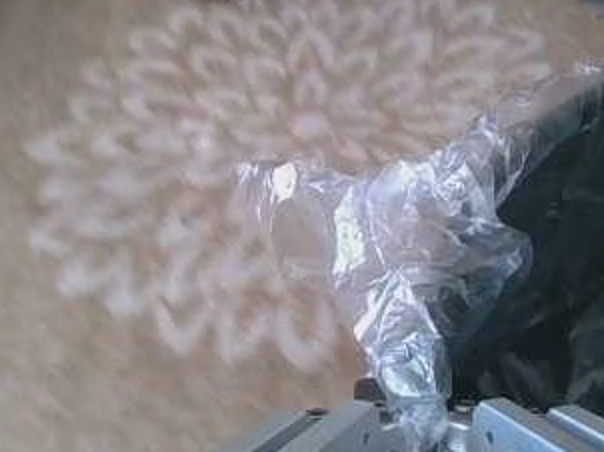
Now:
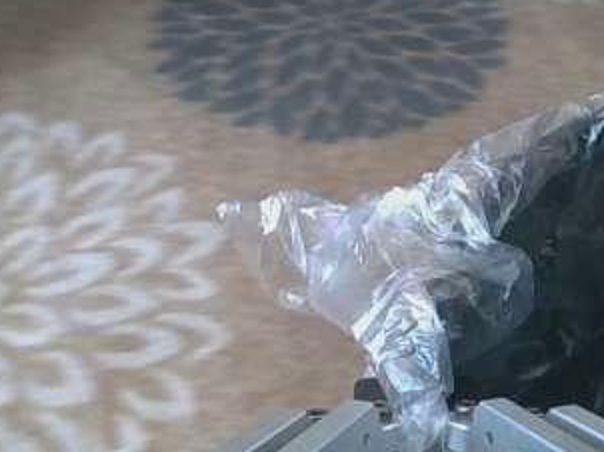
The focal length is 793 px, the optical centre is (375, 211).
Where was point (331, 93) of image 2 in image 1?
out of view
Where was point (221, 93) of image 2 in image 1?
out of view
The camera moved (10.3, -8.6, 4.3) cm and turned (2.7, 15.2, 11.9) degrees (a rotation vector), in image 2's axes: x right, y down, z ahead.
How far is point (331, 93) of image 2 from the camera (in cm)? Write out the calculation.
Match in image 1: out of view, so can't triangulate
Depth ≈ 76.0 cm
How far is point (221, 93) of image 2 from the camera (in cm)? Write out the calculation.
Match in image 1: out of view, so can't triangulate
Depth ≈ 75.5 cm
